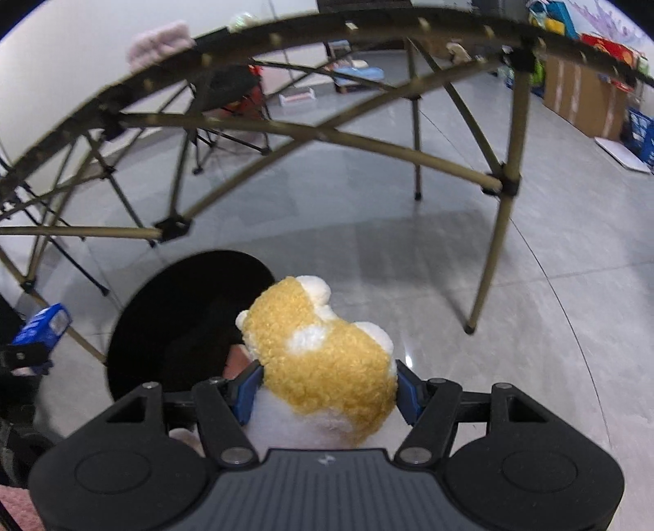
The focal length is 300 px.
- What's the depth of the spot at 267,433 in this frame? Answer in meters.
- 0.105 meters
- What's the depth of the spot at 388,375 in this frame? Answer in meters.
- 0.113 meters
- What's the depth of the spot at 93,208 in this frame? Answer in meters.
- 1.258 meters
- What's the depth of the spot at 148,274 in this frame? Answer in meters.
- 0.779 meters
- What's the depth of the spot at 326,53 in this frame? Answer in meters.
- 1.397 meters
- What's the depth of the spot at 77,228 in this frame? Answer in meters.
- 0.295 meters
